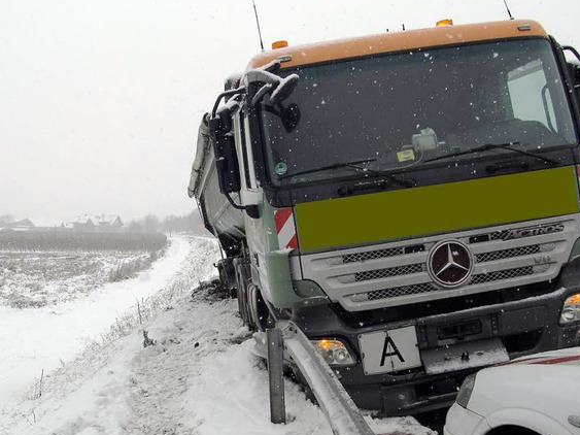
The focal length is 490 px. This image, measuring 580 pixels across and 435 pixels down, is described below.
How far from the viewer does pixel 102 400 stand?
5033mm

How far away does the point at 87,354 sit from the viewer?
9408mm

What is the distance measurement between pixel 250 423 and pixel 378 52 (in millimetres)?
3132

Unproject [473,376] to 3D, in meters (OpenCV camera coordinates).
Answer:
(0.99, 0.86, 2.65)

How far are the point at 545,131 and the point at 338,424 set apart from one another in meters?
2.77

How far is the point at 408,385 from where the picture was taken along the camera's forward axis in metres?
3.59

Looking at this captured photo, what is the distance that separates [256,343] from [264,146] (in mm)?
2111

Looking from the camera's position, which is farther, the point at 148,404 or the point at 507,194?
the point at 148,404

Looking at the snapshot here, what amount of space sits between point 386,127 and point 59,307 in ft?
50.9

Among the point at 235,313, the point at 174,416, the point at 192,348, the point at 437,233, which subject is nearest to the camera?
the point at 437,233

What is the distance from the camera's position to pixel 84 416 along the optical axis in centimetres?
460

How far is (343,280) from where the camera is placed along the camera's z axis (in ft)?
11.9

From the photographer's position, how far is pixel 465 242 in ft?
11.8

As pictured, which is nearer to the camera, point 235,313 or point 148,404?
point 148,404

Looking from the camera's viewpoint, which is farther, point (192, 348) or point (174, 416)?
point (192, 348)

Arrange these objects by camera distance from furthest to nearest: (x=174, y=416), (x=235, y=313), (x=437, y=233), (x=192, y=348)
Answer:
(x=235, y=313) → (x=192, y=348) → (x=174, y=416) → (x=437, y=233)

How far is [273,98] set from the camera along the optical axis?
3.59 meters

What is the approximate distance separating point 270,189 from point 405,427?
2008mm

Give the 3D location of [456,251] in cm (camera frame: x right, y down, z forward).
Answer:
(122, 25, 360)

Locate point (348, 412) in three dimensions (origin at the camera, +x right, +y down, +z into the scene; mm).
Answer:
(303, 1006, 2530)

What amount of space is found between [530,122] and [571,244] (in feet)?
3.27

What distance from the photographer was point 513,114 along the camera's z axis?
3.90m

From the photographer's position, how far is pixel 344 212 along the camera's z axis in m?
3.59
